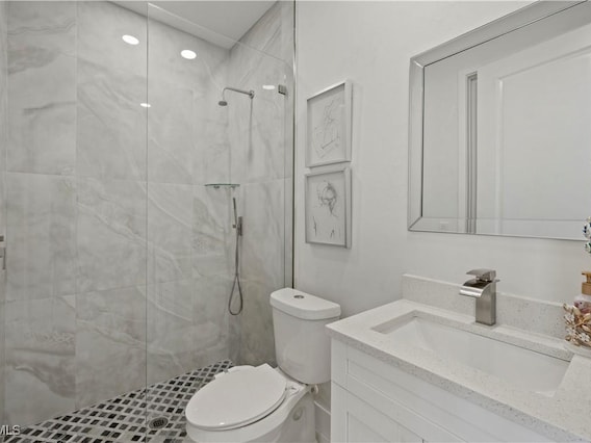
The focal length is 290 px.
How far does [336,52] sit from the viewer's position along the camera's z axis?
1.57 metres

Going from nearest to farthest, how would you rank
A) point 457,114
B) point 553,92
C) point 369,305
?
1. point 553,92
2. point 457,114
3. point 369,305

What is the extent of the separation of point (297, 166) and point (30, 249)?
1.62 metres

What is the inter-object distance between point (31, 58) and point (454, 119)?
221 centimetres

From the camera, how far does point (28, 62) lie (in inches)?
62.4

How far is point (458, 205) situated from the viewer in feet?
3.74

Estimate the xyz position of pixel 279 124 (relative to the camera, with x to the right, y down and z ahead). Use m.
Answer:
(-0.10, -0.60, 1.82)

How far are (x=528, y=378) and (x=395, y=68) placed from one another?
1.22 meters

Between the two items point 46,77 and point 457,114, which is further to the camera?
point 46,77

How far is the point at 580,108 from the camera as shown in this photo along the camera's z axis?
2.90 ft

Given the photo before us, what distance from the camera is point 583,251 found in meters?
0.89

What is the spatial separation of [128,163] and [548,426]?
2202 mm

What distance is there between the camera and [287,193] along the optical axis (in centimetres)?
186

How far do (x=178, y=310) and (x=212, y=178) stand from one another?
2.51 feet

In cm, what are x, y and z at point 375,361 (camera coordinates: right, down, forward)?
(22, 39, 83)

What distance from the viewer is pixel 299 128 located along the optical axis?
1.79 meters

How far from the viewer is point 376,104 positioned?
1.38m

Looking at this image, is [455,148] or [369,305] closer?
[455,148]

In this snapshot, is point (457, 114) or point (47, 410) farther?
point (47, 410)

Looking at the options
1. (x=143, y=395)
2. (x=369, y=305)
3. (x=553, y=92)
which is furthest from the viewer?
(x=143, y=395)

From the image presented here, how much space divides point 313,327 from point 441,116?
1047mm

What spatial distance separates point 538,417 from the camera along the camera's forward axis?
1.80 feet

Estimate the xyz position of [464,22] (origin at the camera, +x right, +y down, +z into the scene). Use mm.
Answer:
(619, -734, 1114)
